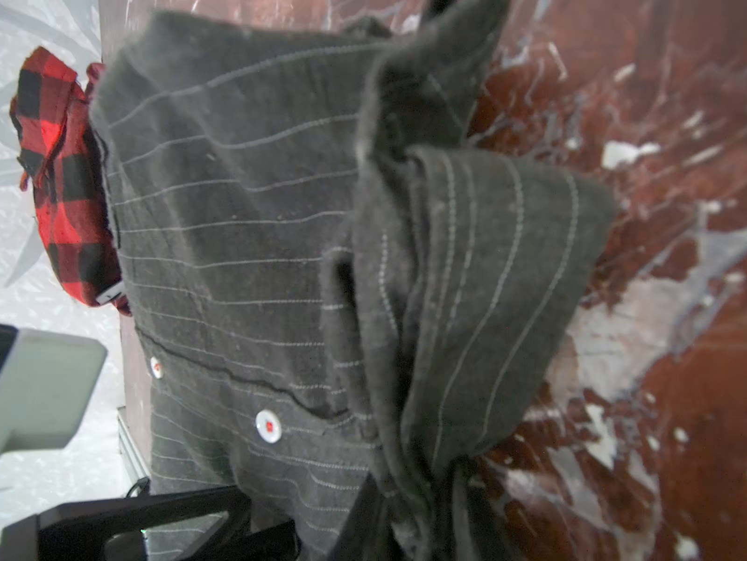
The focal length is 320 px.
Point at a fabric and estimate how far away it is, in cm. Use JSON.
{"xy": [48, 108], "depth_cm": 30.4}
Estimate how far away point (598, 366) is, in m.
0.071
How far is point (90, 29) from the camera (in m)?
0.506
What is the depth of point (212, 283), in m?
0.119
